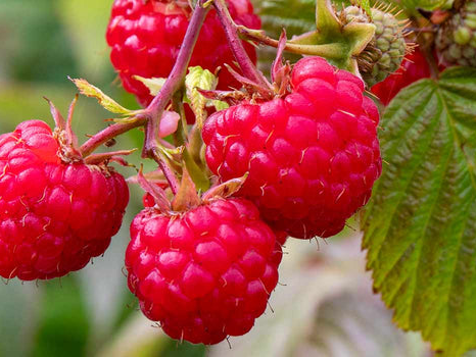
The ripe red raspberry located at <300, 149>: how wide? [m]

0.021 m.

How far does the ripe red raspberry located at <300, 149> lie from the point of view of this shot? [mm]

200 mm.

